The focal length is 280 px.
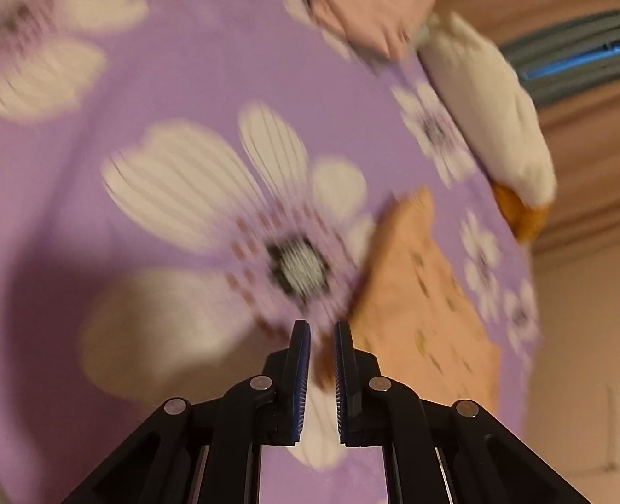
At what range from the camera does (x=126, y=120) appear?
13.0 centimetres

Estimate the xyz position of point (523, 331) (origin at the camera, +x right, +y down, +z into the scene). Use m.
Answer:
(0.660, 0.247, 0.675)

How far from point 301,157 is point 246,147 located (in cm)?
5.3

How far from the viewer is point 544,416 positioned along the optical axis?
0.761m

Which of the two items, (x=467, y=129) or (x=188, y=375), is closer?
(x=188, y=375)

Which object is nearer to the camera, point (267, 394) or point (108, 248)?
point (267, 394)

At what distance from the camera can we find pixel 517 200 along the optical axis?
21.92 inches

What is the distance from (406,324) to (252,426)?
18.6cm

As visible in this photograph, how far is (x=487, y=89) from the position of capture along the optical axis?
0.423m

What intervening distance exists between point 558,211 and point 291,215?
1.632 metres

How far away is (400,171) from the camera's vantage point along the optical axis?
35.4 cm

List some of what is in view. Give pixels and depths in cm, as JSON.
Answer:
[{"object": "peach garment", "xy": [421, 309], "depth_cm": 24.4}]

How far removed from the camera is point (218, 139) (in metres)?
0.174

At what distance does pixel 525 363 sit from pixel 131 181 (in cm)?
107.6

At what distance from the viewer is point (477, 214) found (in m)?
0.563

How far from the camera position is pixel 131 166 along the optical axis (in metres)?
0.129

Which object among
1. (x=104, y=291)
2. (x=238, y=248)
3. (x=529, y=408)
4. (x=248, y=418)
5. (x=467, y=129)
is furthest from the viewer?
(x=529, y=408)

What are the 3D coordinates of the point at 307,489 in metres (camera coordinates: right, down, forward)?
(-0.005, 0.153, 0.136)
